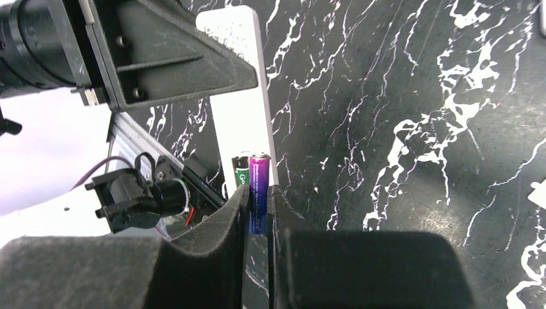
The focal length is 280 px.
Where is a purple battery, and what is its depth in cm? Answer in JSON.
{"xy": [259, 187], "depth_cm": 14.3}
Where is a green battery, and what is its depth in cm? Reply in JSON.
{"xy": [241, 174], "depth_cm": 19.3}
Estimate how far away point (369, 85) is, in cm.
30.4
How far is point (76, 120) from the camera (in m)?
0.61
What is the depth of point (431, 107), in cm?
27.0
